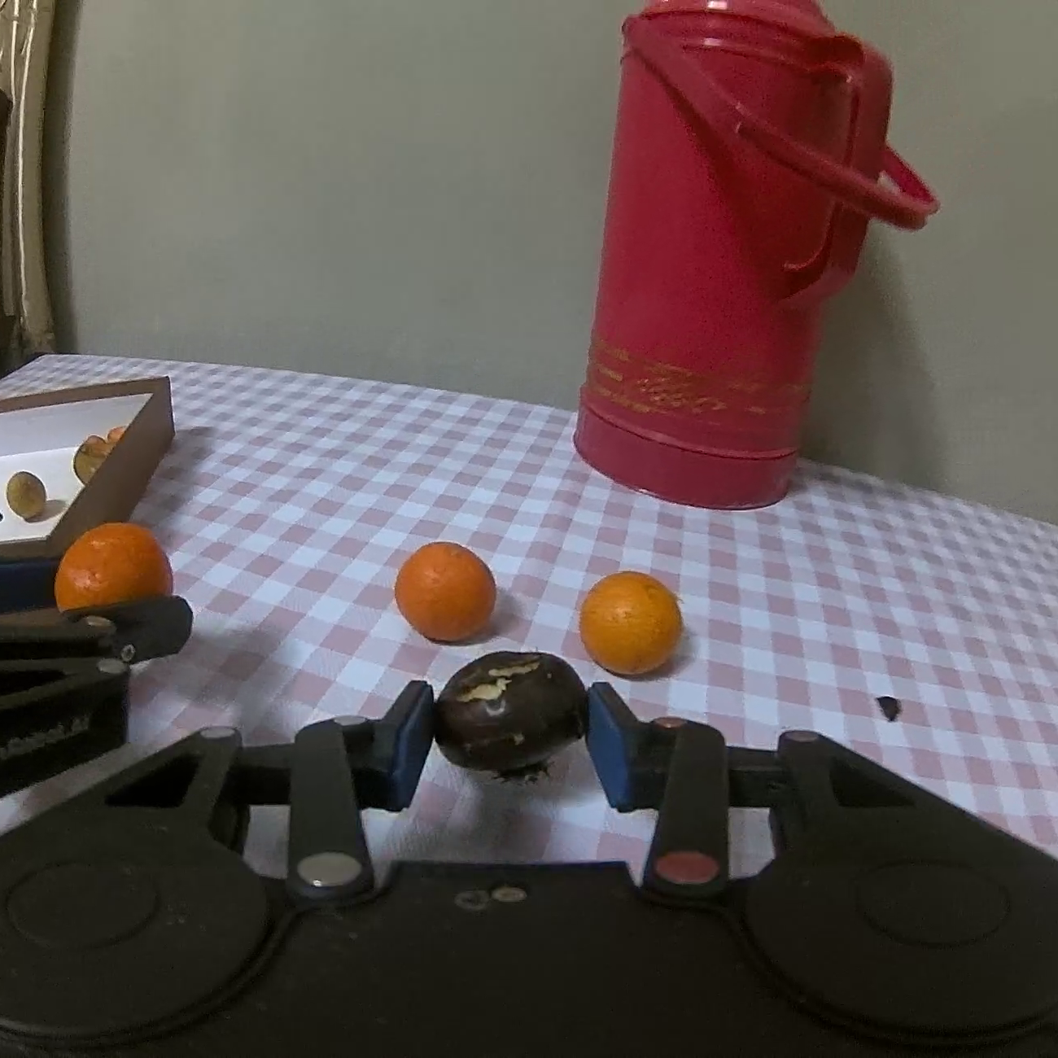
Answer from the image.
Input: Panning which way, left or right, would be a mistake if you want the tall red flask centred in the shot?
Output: Left
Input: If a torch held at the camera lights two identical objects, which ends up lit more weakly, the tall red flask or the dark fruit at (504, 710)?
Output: The tall red flask
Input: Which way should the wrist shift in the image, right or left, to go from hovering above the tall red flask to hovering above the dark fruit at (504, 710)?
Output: Left
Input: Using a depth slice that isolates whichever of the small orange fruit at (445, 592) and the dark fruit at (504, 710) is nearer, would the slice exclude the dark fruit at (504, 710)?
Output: No
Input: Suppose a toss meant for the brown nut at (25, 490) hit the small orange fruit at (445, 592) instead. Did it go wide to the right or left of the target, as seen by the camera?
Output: Right
